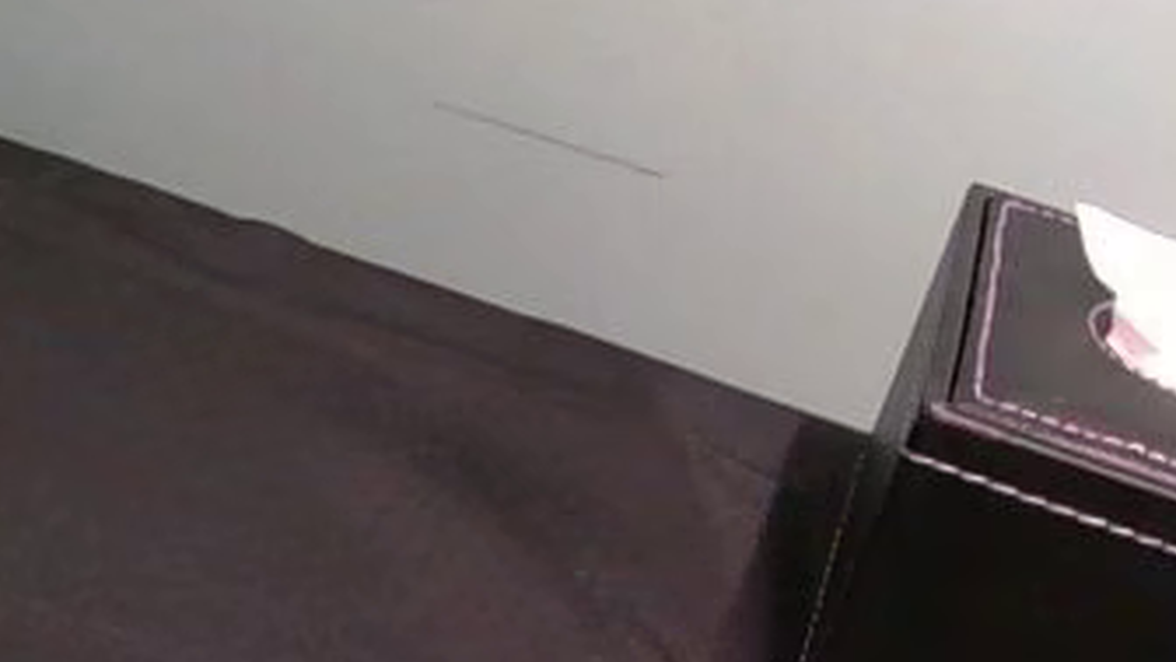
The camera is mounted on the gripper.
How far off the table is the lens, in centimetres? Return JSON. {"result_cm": 21.0}
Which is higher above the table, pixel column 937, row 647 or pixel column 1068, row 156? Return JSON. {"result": "pixel column 937, row 647"}
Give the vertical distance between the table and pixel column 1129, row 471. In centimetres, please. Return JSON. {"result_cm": 9.3}
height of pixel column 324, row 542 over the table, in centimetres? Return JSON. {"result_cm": 0.0}
